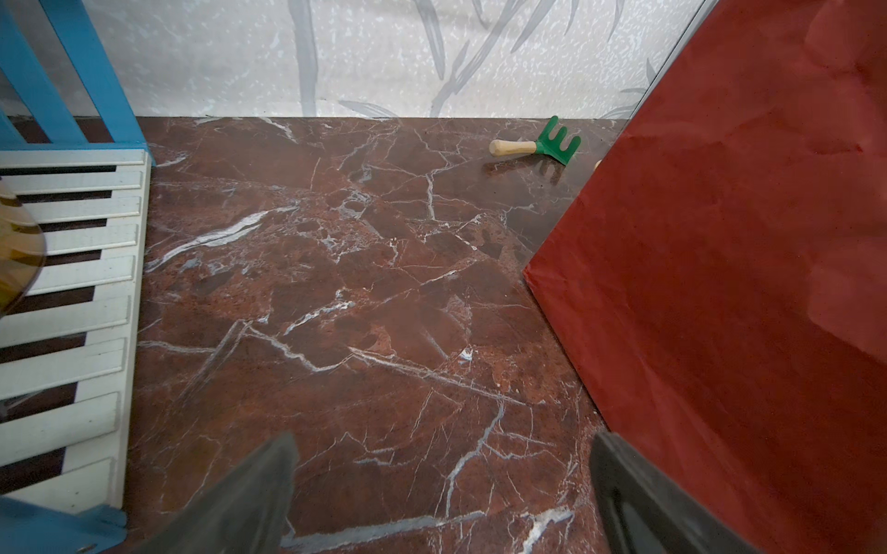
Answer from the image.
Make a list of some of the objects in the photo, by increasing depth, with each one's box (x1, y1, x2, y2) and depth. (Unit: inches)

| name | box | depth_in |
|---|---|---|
| red paper box | [524, 0, 887, 553] | 6.8 |
| green toy hand rake | [490, 116, 581, 165] | 20.3 |

